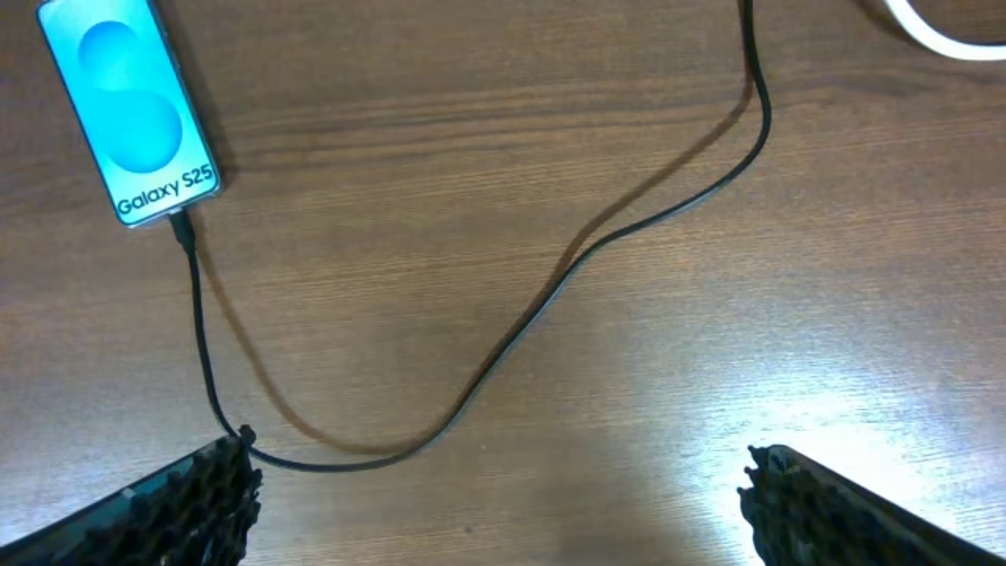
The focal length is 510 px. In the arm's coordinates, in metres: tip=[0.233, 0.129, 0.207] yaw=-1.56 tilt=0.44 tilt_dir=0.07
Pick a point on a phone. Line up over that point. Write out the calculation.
Phone: at (106, 36)
Going straight down, the gripper lands at: (509, 343)
Error right in the image: about -0.248 m
Error up in the image: about 0.186 m
Image right, in the arm's axes = (cos(yaw), sin(yaw)) = (cos(-1.56), sin(-1.56)) = (0.011, -1.000)
Image up, in the arm's axes = (-sin(yaw), cos(yaw)) = (1.000, 0.011)
Move = error right * image right + error up * image up = -0.248 * (0.011, -1.000) + 0.186 * (1.000, 0.011) = (0.183, 0.250) m
Goal = tip + move = (0.233, 0.129) + (0.183, 0.250) = (0.416, 0.379) m
Length of the move = sqrt(0.183^2 + 0.250^2) = 0.310 m
Lined up before the move (within 0.02 m)? 0.310 >= 0.02, so no
